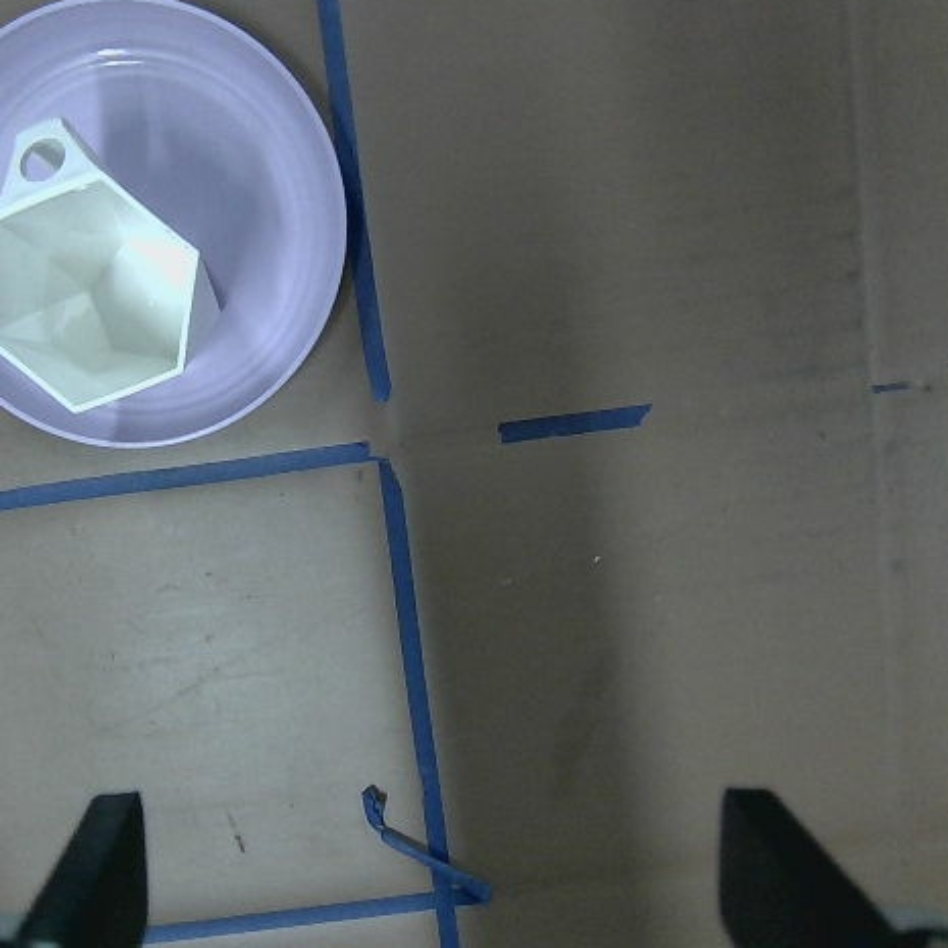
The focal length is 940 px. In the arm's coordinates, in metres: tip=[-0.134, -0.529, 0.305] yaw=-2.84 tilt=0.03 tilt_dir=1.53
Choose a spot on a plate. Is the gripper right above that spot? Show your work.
Plate: at (192, 117)
Spot straight below the gripper: (395, 495)
Error right in the image ~ -0.093 m
Error up in the image ~ 0.180 m
Image right, in the arm's axes = (cos(yaw), sin(yaw)) = (cos(-2.84), sin(-2.84)) = (-0.955, -0.297)
Image up, in the arm's axes = (-sin(yaw), cos(yaw)) = (0.297, -0.955)
Move = error right * image right + error up * image up = -0.093 * (-0.955, -0.297) + 0.180 * (0.297, -0.955) = (0.142, -0.144) m
New position = tip + move = (-0.134, -0.529) + (0.142, -0.144) = (0.008, -0.673) m
Length of the move = sqrt(0.142**2 + (-0.144)**2) = 0.202 m
Lined up (within 0.02 m)? 0.202 >= 0.02, so no
